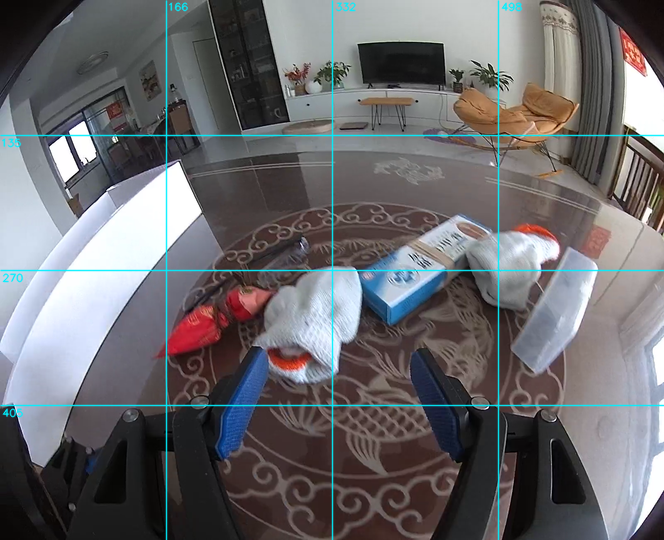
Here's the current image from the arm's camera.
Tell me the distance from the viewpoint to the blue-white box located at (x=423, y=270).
The z-distance from the camera to the blue-white box located at (x=423, y=270) is 185 millimetres.

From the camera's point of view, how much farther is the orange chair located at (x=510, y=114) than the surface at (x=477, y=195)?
From the camera, the orange chair located at (x=510, y=114) is more distant than the surface at (x=477, y=195) by 674 millimetres.

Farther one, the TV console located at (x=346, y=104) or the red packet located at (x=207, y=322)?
Of the TV console located at (x=346, y=104) and the red packet located at (x=207, y=322), the one sitting further away is the TV console.

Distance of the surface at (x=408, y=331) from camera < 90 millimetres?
No.

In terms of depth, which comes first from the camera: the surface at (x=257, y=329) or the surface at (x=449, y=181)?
The surface at (x=257, y=329) and the surface at (x=449, y=181) differ in depth, and the closer of them is the surface at (x=257, y=329).

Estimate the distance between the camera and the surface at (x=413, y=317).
The camera sees the surface at (x=413, y=317) at a depth of 192 millimetres.

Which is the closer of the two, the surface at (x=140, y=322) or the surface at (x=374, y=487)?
Of the two, the surface at (x=140, y=322) and the surface at (x=374, y=487), the one nearest the camera is the surface at (x=374, y=487).

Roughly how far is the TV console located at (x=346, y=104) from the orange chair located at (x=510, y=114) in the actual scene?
The distance from the TV console located at (x=346, y=104) to the orange chair located at (x=510, y=114) is 1813 millimetres.

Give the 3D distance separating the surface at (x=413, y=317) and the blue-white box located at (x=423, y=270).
Taking depth into account, the surface at (x=413, y=317) and the blue-white box located at (x=423, y=270) are 37 millimetres apart.

